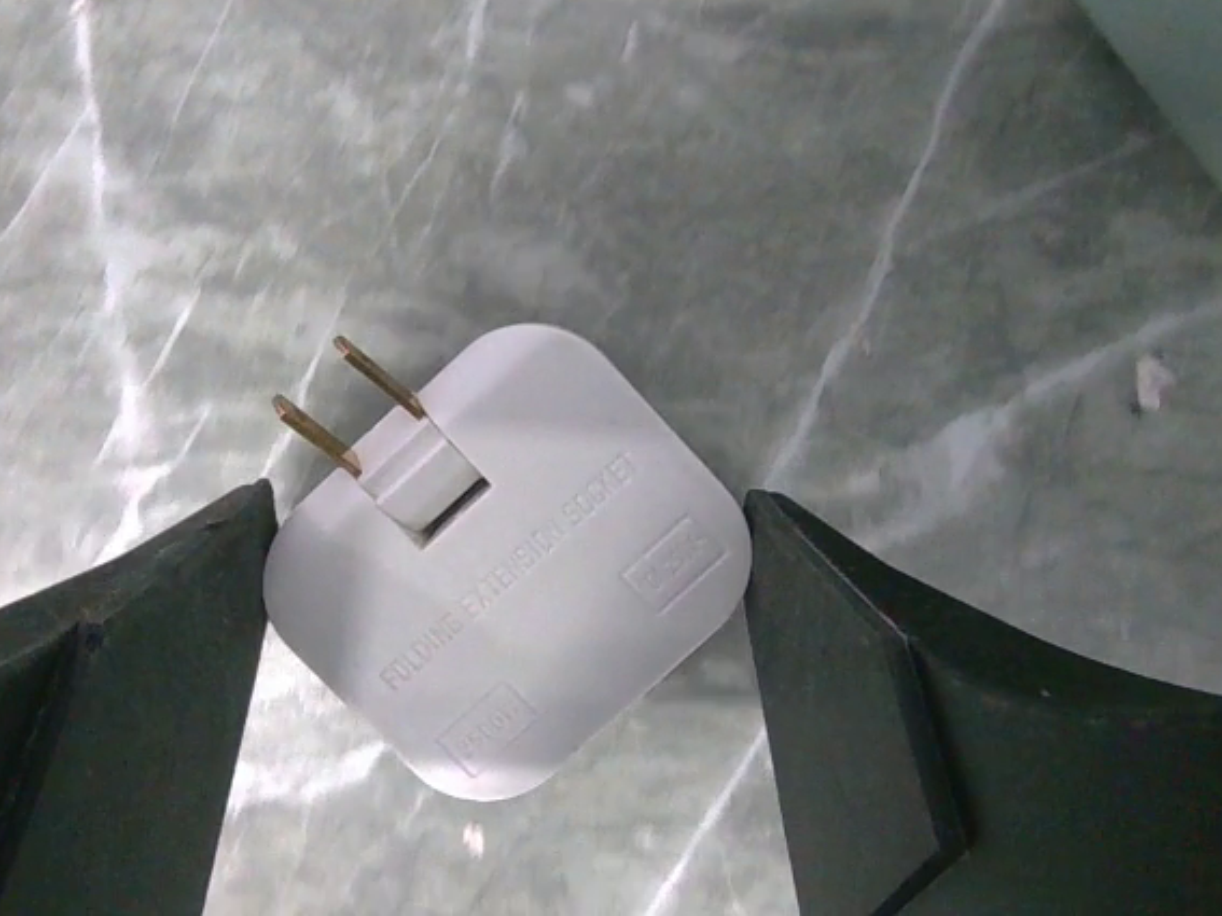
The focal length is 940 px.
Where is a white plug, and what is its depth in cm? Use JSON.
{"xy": [511, 565], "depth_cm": 13.4}
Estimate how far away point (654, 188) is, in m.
0.152
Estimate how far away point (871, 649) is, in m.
0.090
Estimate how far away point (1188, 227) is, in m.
0.151
